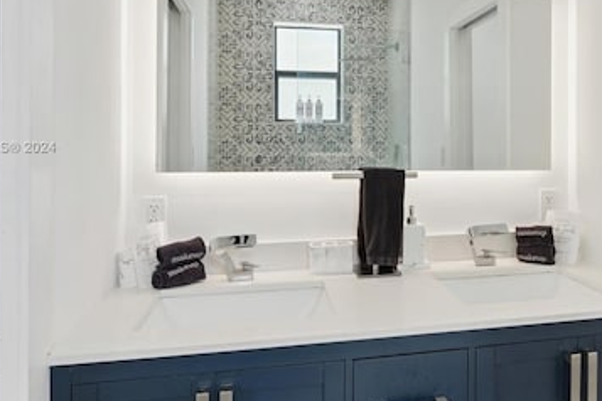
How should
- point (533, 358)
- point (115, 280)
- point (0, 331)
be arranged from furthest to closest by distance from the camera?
1. point (115, 280)
2. point (533, 358)
3. point (0, 331)

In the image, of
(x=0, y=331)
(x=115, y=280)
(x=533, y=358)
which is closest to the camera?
(x=0, y=331)

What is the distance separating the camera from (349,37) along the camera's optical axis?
196 cm

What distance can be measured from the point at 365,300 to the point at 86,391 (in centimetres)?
73

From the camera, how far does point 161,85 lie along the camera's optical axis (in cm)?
189

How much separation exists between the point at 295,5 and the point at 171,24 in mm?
438

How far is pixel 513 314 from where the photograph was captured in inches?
55.2

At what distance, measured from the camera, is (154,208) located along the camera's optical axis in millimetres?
1926

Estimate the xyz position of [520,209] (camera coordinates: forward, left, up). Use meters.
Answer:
(2.10, -0.89, -0.04)

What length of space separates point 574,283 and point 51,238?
1611 mm

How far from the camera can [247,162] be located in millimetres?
1947

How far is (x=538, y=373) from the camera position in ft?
4.68

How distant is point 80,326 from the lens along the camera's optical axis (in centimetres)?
147

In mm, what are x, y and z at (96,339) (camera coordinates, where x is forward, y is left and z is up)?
(1359, 457, -312)

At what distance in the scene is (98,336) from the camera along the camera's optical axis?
138cm

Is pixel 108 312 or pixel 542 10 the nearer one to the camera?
pixel 108 312

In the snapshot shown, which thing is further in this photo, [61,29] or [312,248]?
[312,248]

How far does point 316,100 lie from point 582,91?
3.46ft

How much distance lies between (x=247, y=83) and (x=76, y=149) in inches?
26.5

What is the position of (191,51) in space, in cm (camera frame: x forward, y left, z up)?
(191, 37, 52)

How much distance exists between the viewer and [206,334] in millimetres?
1378

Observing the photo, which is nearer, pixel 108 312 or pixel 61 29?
pixel 61 29

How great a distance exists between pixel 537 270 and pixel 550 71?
810mm
